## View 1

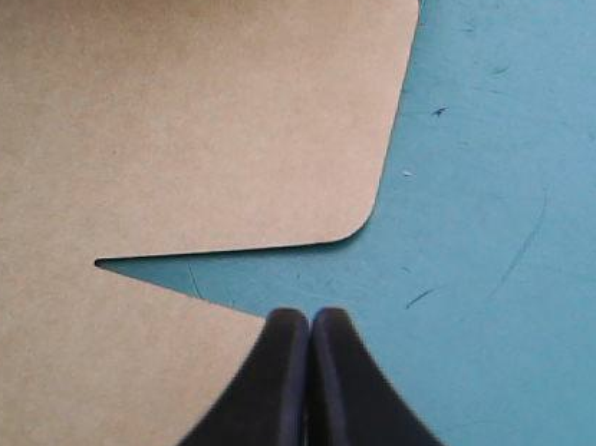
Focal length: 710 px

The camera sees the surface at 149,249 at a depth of 10.8 in.
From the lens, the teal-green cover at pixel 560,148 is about 11.4 in away.
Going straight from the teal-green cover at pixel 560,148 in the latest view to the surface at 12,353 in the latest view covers 8.9 in.
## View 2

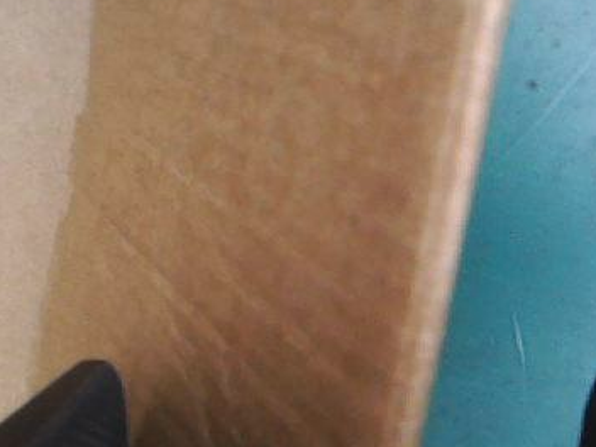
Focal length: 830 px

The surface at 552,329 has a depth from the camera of 7.2 in.
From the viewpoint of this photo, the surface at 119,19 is 6.5 in away.
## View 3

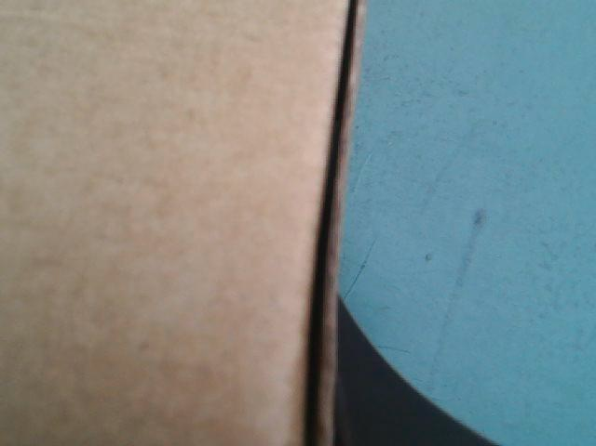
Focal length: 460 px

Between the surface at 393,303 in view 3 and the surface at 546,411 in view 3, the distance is 3.9 in.
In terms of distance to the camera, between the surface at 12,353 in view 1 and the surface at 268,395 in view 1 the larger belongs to the surface at 12,353 in view 1.
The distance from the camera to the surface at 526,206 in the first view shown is 11.1 in.
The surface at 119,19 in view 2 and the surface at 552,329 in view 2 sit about 4.4 in from each other.
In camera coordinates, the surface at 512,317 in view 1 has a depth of 10.6 in.
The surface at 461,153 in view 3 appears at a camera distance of 10.8 in.
